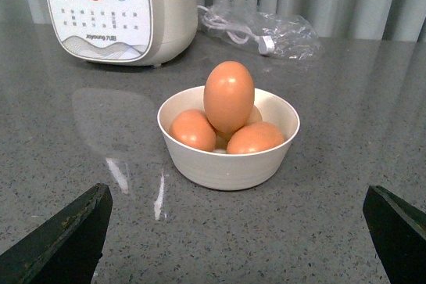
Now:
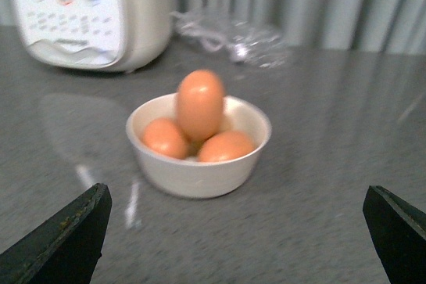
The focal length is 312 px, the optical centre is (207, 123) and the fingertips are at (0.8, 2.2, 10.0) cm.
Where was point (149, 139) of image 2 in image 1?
[178, 131]
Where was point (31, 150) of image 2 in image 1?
[64, 142]
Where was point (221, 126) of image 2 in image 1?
[250, 118]
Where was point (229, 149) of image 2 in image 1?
[258, 140]
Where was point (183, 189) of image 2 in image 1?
[212, 181]
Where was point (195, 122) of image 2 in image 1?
[224, 114]
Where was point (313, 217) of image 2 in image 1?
[346, 210]
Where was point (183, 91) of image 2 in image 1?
[211, 83]
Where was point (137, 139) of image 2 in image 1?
[165, 131]
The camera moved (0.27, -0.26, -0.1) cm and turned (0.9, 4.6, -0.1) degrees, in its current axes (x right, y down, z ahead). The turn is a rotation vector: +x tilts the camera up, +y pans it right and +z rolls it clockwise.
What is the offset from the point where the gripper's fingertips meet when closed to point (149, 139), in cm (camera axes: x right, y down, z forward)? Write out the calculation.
Match in image 1: (178, 131)
Lens distortion: small
Corrected for the turn = (178, 131) rotated by (-0.9, -4.6, 0.1) degrees = (152, 136)
Disparity in x = 152 − 149 = 3 px, too small to triangulate
Estimated depth ≈ 26.1 cm
Right of the camera = (x − centre x) × depth ÷ focal length = (149 − 207) × 26.1 ÷ 312 = -4.9 cm
Down from the camera = (y − centre y) × depth ÷ focal length = (139 − 123) × 26.1 ÷ 312 = 1.3 cm
Offset = (right, down, depth) − fingertips = (-4.9, 1.3, 26.1) − (0.8, 2.2, 10.0) = (-5.7, -0.9, 16.1) cm
Is that point where the fingertips would close? no
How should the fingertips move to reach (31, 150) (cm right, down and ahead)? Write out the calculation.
Match in image 1: (64, 142)
Lens distortion: small
Corrected for the turn = (64, 142) rotated by (-0.9, -4.6, 0.1) degrees = (32, 148)
Disparity in y = 148 − 150 = -2 px, too small to triangulate
Estimated depth ≈ 29.7 cm
Right of the camera = (x − centre x) × depth ÷ focal length = (31 − 207) × 29.7 ÷ 312 = -16.8 cm
Down from the camera = (y − centre y) × depth ÷ focal length = (150 − 123) × 29.7 ÷ 312 = 2.6 cm
Offset = (right, down, depth) − fingertips = (-16.8, 2.6, 29.7) − (0.8, 2.2, 10.0) = (-17.6, 0.4, 19.7) cm
Is that point where the fingertips would close? no
